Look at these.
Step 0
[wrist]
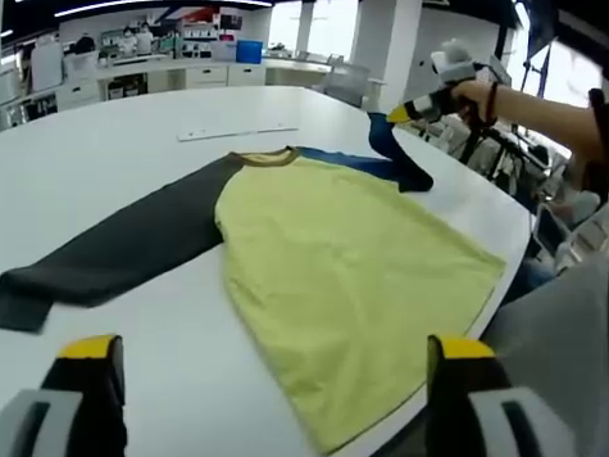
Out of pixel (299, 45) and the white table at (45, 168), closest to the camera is the white table at (45, 168).
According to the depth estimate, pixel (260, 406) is 163 millimetres from the camera.
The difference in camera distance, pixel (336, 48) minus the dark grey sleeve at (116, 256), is 4122 millimetres.
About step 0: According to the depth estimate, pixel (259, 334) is 212 millimetres from the camera.
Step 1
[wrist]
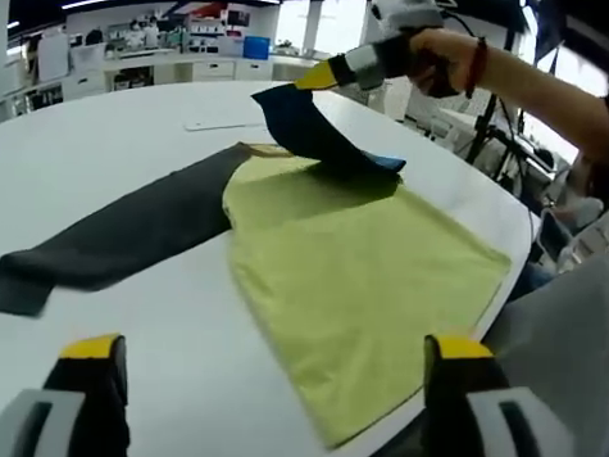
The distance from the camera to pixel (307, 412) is 156 millimetres.
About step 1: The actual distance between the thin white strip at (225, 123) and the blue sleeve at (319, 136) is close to 298 millimetres.
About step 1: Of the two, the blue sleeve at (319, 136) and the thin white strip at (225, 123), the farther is the thin white strip.
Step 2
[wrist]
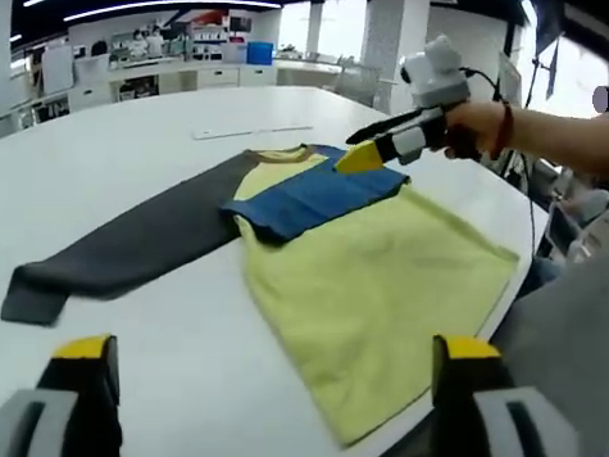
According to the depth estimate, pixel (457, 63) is 219 millimetres from the camera.
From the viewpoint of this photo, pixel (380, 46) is 3548 millimetres away.
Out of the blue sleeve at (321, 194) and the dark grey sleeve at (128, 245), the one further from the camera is the blue sleeve.
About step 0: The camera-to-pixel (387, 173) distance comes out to 507 millimetres.
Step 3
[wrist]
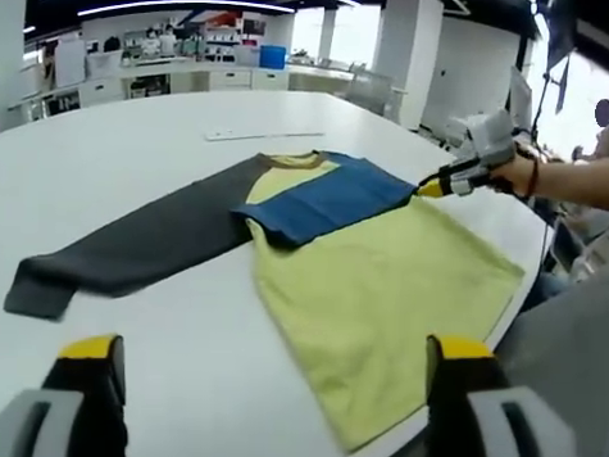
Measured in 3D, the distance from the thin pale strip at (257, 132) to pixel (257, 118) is 125 millimetres.
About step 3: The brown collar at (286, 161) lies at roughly 464 millimetres from the camera.
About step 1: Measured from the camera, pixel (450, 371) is 75 millimetres away.
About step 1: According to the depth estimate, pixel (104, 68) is 1469 millimetres from the camera.
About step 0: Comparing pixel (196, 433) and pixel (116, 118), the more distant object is pixel (116, 118).
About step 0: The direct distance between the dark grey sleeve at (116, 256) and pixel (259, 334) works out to 176 millimetres.
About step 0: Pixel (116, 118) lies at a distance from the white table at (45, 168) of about 321 millimetres.
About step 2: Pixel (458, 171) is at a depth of 591 millimetres.
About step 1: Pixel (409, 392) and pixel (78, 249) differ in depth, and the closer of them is pixel (409, 392).
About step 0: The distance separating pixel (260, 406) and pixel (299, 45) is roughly 6391 millimetres.
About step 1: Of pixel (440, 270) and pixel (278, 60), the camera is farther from pixel (278, 60).
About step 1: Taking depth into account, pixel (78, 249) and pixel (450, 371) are 317 millimetres apart.
